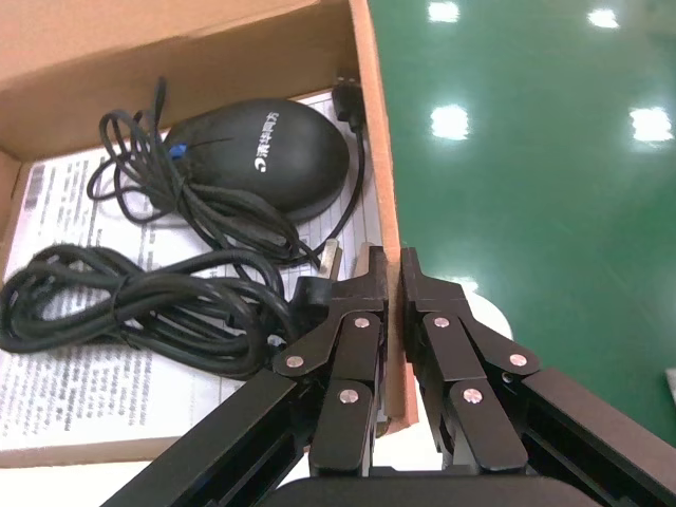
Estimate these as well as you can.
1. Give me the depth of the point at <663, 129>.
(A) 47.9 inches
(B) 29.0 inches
A
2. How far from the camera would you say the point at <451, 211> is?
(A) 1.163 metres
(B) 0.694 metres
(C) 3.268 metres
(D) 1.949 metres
A
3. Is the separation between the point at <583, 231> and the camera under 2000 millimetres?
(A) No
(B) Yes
B
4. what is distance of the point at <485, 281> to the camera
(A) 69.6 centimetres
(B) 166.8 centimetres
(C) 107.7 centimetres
C
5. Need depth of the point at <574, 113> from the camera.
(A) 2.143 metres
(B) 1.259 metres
B
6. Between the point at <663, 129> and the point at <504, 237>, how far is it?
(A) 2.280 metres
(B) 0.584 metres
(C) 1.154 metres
B
